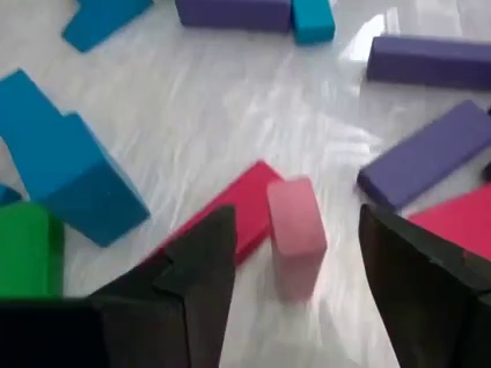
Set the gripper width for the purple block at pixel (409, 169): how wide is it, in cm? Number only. 2.6
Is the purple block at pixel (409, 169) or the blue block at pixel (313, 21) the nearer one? purple block
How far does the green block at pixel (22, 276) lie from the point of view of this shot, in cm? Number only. 16.7
